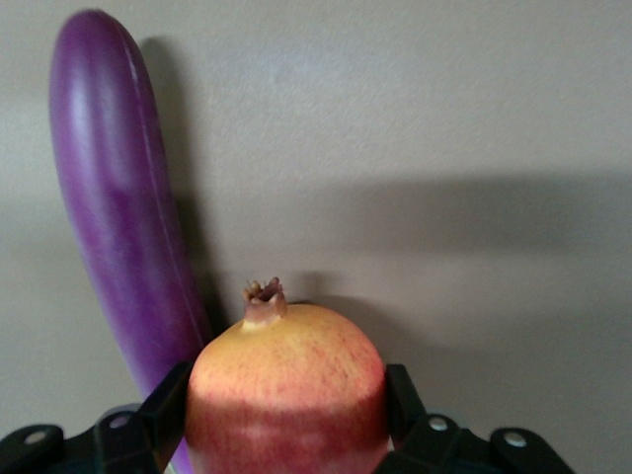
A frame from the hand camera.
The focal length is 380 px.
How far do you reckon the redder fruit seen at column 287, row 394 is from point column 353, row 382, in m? Close to 0.022 meters.
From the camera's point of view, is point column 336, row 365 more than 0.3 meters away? No.
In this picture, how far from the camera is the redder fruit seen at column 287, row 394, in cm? That's 11.9 centimeters.
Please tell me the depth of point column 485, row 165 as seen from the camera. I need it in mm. It's roughly 145 millimeters from the lens.
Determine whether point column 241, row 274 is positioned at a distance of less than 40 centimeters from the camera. Yes.
